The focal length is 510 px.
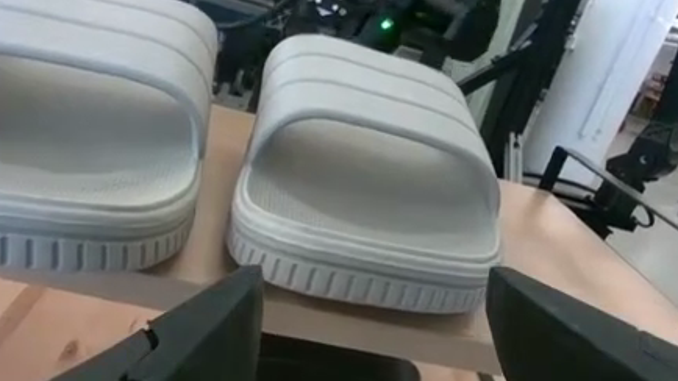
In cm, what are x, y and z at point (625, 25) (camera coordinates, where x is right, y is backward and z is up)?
(185.8, -330.4, 106.9)

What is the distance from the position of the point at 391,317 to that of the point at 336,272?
2.8 cm

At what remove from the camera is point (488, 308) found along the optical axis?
0.351ft

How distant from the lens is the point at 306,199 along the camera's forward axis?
168 mm

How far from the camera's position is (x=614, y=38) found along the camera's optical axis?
3344 millimetres

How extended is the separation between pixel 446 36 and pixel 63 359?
0.426 m

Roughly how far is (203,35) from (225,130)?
0.053 m

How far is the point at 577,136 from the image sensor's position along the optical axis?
3561 mm

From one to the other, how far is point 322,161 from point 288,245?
0.043 metres

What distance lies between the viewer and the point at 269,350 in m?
0.253

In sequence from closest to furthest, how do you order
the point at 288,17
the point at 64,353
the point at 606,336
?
the point at 606,336 < the point at 64,353 < the point at 288,17

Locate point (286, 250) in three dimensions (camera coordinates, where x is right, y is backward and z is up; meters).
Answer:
(-0.015, -0.144, -0.017)

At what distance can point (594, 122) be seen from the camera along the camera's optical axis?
350.0cm

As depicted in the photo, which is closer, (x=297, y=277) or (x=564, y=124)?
(x=297, y=277)

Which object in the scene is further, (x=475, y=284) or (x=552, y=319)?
(x=475, y=284)

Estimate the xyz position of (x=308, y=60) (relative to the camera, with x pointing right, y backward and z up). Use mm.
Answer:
(-13, -217, 56)

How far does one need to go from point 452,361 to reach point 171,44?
0.151m

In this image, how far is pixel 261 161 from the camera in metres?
0.173

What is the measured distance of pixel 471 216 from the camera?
0.583ft

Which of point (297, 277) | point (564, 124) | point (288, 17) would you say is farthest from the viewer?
point (564, 124)

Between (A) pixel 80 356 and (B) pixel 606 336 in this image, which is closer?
(B) pixel 606 336

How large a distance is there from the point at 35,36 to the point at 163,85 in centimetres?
4.3

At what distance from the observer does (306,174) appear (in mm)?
173
